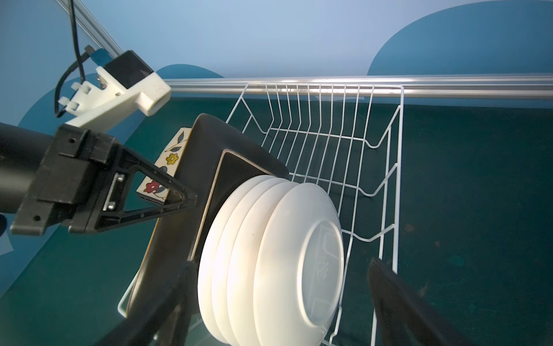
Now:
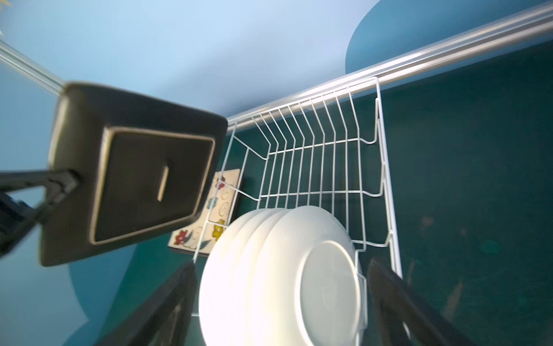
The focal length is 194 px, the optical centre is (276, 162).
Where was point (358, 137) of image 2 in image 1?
[363, 139]
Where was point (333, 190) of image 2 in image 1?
[331, 180]
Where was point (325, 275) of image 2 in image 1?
[322, 252]
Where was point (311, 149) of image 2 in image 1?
[315, 136]
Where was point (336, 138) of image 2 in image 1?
[342, 133]
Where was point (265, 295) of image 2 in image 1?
[272, 255]
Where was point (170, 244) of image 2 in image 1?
[139, 190]
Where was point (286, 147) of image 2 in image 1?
[290, 127]
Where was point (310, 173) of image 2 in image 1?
[310, 158]
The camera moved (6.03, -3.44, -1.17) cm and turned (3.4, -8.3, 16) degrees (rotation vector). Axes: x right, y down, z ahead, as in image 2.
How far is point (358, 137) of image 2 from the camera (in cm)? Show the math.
In image 1: (363, 139)
Lens distortion: small
Corrected for the turn = (363, 139) rotated by (-3.4, 8.3, -16) degrees = (389, 120)
Shift in x = 389 - 358 = 31 px
Pixels from centre = 389 - 276 = 113 px
Depth = (focal length · move right - pixels from centre · move ahead) / shift = (194 · 6.03 - 113 · (-1.17)) / 31 = (1169.82 - (-132.21)) / 31 = 1302.03 / 31 = 42.0 cm
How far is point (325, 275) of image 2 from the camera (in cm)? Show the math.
In image 1: (322, 252)
Lens distortion: small, but non-square pixels can throw off triangulation
Estimated depth ≈ 23.4 cm
